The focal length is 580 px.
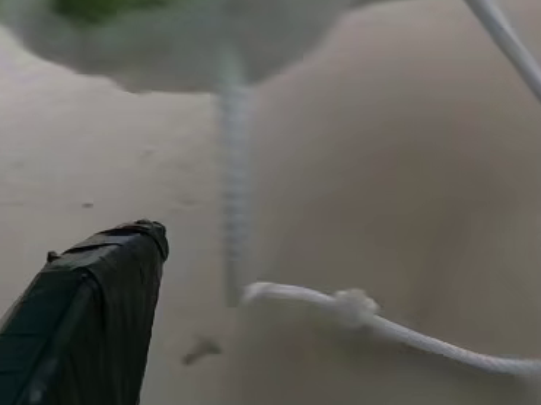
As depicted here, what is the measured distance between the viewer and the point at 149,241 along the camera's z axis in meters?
0.096

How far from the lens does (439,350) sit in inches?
4.63

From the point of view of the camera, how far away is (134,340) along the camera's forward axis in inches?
3.31

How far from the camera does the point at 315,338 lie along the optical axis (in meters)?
0.125

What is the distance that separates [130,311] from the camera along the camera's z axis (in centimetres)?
8.3

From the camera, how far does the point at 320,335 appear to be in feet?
0.411

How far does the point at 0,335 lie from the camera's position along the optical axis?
64 mm

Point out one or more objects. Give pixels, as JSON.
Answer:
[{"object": "knotted white cord", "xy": [349, 311]}]
